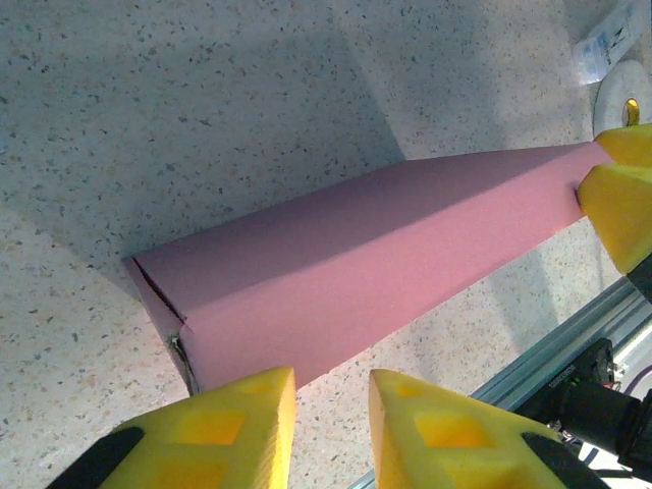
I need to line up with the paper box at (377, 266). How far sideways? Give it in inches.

right: 0.5 in

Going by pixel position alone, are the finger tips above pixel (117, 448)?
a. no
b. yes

b. yes

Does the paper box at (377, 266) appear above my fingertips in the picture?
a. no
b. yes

b. yes

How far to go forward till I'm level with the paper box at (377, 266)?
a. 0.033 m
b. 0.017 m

a. 0.033 m

